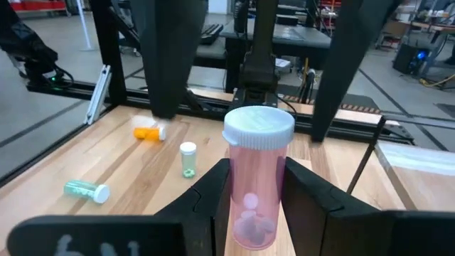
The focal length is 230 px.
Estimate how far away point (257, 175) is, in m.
0.086
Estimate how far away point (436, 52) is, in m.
3.796
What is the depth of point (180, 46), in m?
0.109
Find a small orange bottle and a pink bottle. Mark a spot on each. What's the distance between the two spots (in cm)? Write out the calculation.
Small orange bottle: at (153, 134), depth ≈ 48.7 cm
Pink bottle: at (258, 132), depth ≈ 7.8 cm
Offset across the image ≈ 17.2 cm
Depth offset = 48.7 - 7.8 = 40.9 cm
Distance = √(offset across the image² + depth offset²) = √(17.2² + 40.9²) = 44.4 cm
